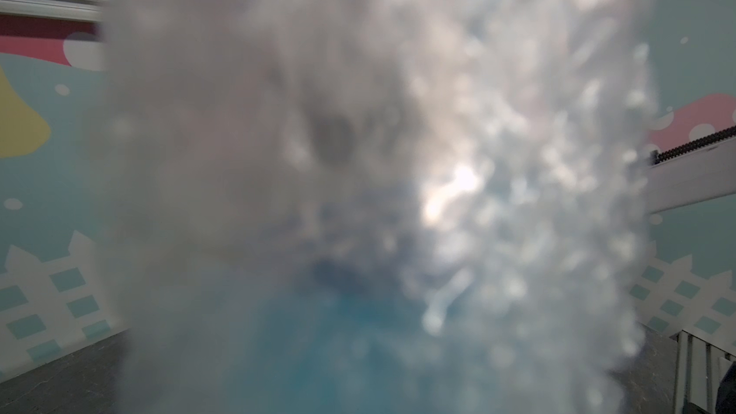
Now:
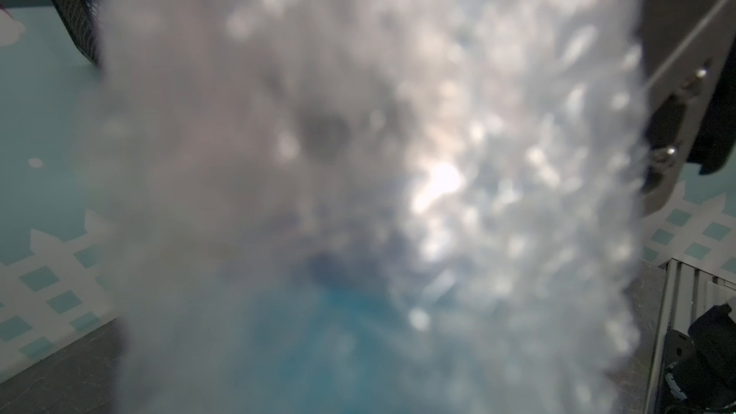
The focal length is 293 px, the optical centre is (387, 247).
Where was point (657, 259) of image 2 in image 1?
[668, 329]
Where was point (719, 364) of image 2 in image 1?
out of view
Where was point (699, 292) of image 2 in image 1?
[712, 368]
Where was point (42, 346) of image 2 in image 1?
[50, 349]
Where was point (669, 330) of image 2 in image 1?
[686, 402]
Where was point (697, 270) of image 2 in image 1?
[708, 345]
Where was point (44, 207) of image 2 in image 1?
[92, 211]
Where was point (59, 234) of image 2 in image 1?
[98, 239]
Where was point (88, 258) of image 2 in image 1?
[117, 265]
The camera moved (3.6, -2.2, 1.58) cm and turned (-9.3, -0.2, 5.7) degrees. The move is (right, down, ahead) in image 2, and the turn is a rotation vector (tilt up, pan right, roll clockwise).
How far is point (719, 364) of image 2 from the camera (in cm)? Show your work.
Same point in image 1: out of view, so can't triangulate
Depth by eye ~ 36.2 cm
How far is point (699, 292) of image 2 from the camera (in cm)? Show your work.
Same point in image 1: (712, 368)
Lens distortion: small
With the camera's turn undone = (712, 368) rotated by (9.3, 0.2, -5.7) degrees = (708, 285)
Disparity in x = 708 - 699 = 9 px, too small to triangulate
Depth by eye ~ 56.7 cm
